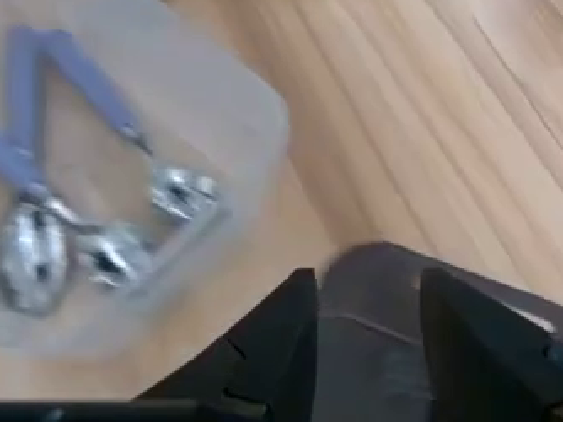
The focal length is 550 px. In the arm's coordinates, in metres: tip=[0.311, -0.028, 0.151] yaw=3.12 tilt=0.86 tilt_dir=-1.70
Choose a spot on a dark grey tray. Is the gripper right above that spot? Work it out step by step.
Dark grey tray: pixel (383, 279)
Going straight down, the gripper lands at: (304, 402)
Offset right in the image ≈ 0.042 m
Offset up in the image ≈ 0.065 m
Image right, in the arm's axes = (cos(yaw), sin(yaw)) = (cos(3.12), sin(3.12)) = (-1.000, 0.022)
Image up, in the arm's axes = (-sin(yaw), cos(yaw)) = (-0.022, -1.000)
Move = offset right × image right + offset up × image up = 0.042 × (-1.000, 0.022) + 0.065 × (-0.022, -1.000) = (-0.043, -0.064) m
Goal = tip + move = (0.311, -0.028) + (-0.043, -0.064) = (0.268, -0.092) m
Length of the move = √((-0.043)² + (-0.064)²) = 0.077 m
Lined up (within 0.02 m)? 0.077 ≥ 0.02, so no
